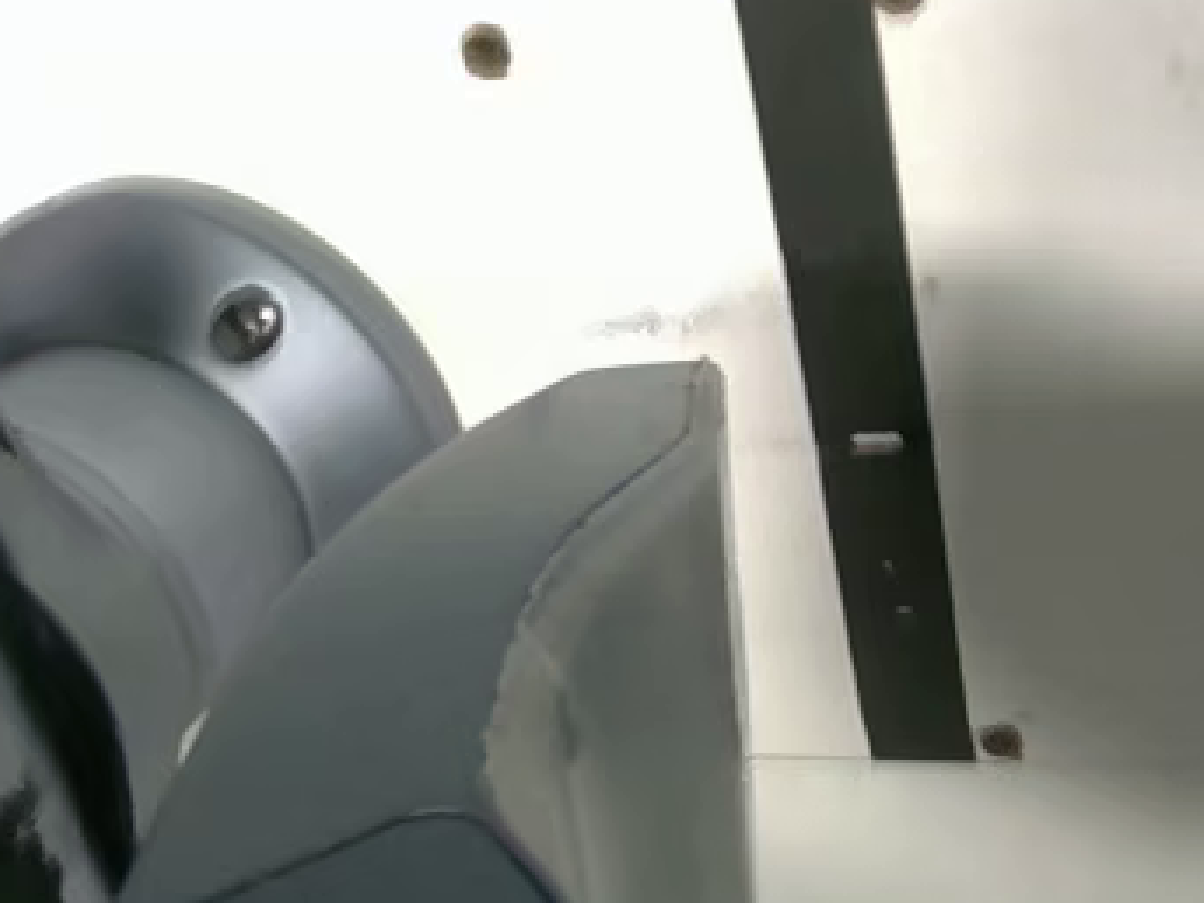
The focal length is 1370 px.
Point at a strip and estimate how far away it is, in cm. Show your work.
Location: (848, 327)
Opposite edges: (801, 351), (919, 334)
Apparent size = √((919 − 801)² + (351 − 334)²) = 119 px
Real size ≈ 1.9 cm
Depth = focal length × real size / apparent size = 1370 × 1.9 / 119 = 21.9 cm
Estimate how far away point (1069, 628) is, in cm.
23.7
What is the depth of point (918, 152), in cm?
20.3
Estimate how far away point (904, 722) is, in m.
0.26
